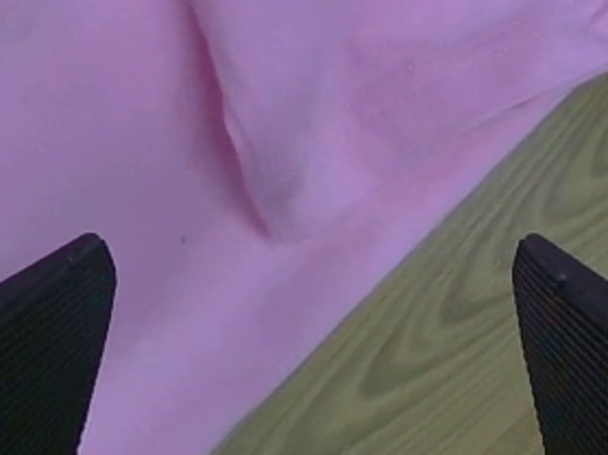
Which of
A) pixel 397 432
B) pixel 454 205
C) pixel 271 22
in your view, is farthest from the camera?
pixel 397 432

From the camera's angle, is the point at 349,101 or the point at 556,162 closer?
the point at 349,101

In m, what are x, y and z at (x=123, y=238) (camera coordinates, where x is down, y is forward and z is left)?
(0.002, 0.204, 0.042)

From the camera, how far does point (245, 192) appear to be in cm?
21.0

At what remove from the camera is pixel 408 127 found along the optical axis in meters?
0.209

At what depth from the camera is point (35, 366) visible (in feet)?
0.385

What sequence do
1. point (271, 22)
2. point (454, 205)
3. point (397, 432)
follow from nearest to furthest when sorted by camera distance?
point (271, 22) < point (454, 205) < point (397, 432)

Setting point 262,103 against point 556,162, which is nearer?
point 262,103

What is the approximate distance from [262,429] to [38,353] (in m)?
0.124

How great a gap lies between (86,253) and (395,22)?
103mm

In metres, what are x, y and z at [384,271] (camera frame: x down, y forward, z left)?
(0.011, 0.223, -0.021)

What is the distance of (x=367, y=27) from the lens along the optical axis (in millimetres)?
204

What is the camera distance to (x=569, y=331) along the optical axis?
0.371 ft

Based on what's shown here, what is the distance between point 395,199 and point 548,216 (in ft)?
0.167

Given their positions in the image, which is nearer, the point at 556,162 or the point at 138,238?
the point at 138,238

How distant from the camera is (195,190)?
0.675 ft

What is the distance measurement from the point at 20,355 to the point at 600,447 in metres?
0.072

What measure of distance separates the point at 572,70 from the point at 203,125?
9.2cm

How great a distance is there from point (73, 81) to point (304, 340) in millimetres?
86

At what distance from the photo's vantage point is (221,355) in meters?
0.218

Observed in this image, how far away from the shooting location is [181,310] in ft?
0.698

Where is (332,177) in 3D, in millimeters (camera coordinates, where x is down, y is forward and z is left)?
(-13, 211, -7)

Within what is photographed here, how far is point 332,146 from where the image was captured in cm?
20.8
